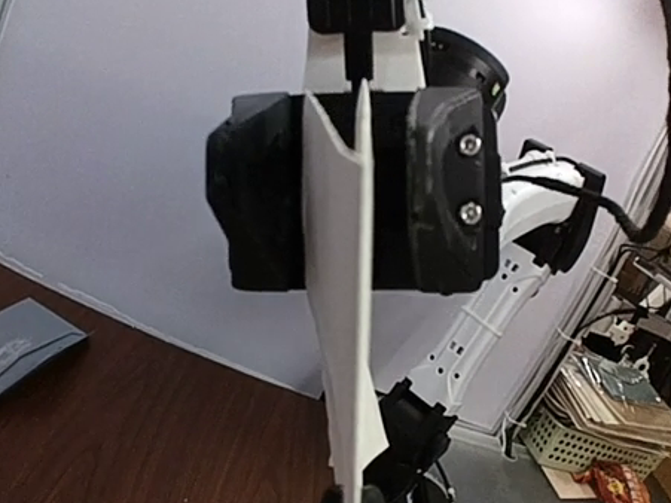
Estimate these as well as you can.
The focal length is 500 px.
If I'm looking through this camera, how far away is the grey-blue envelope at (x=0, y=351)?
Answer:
49.4 cm
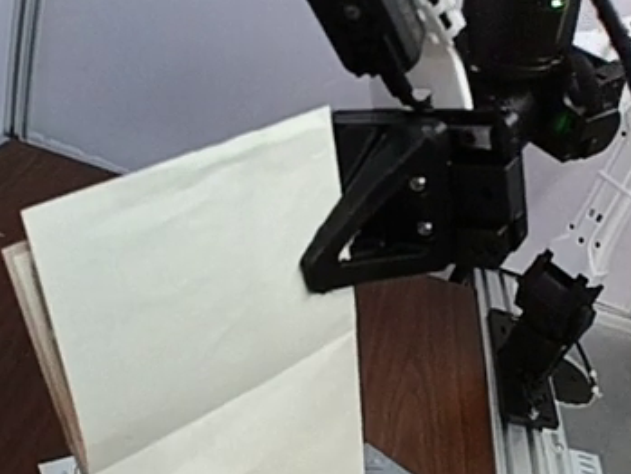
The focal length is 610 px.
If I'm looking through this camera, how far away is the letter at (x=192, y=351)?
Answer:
18.8 cm
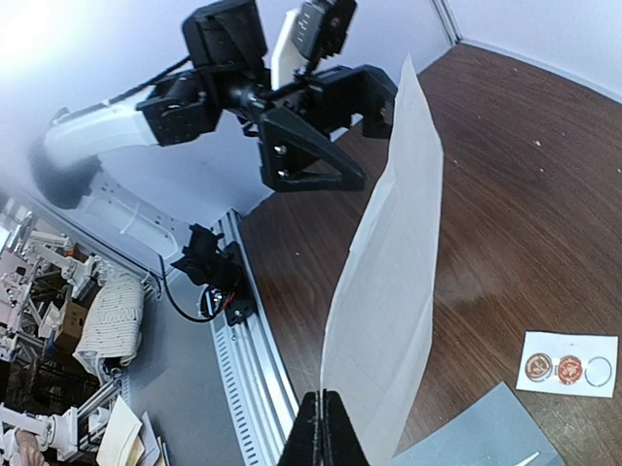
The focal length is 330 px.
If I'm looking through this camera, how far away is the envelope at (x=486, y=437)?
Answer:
27.6 cm
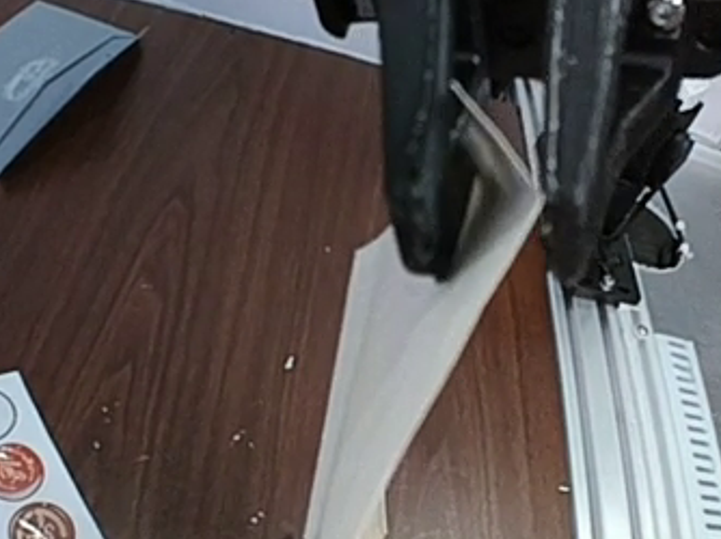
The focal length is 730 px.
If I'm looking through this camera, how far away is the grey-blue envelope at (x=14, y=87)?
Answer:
50.8 cm
